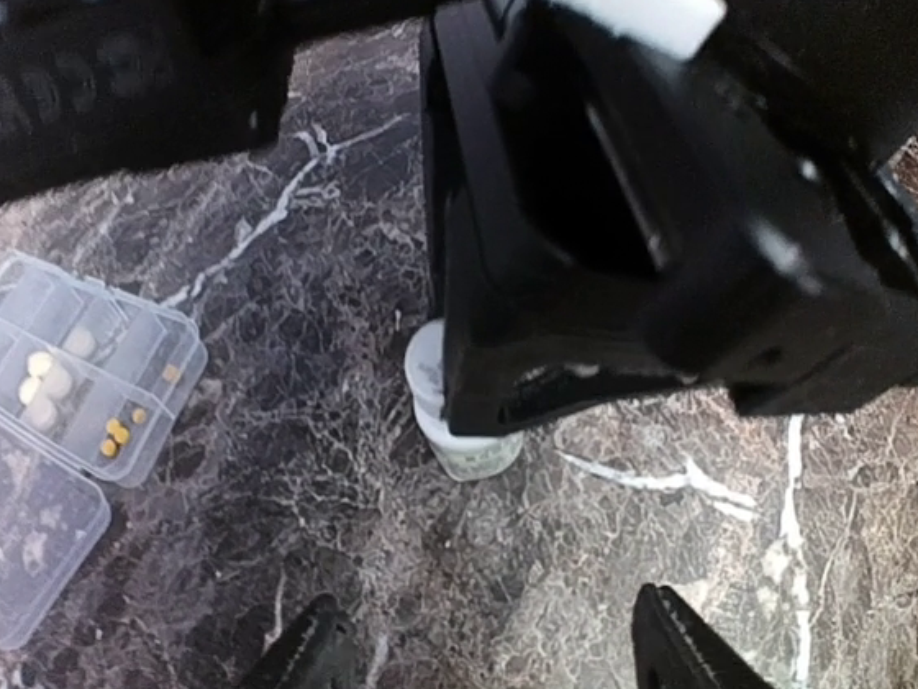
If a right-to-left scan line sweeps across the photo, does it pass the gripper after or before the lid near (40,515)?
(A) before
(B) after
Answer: A
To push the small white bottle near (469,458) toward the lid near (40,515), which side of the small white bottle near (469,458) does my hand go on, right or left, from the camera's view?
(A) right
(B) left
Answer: A
